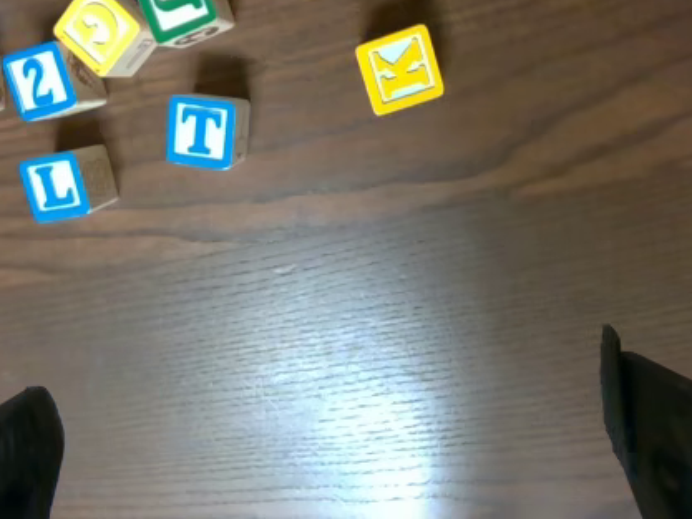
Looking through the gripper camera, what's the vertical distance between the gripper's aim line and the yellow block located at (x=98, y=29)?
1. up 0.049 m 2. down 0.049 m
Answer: 1
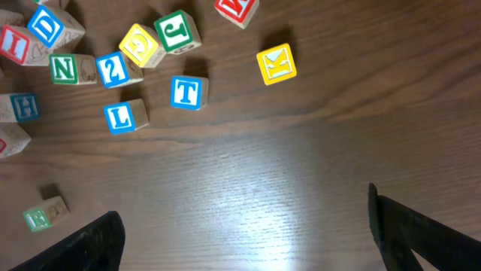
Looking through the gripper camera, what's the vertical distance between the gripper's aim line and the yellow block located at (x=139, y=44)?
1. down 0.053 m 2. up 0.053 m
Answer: 2
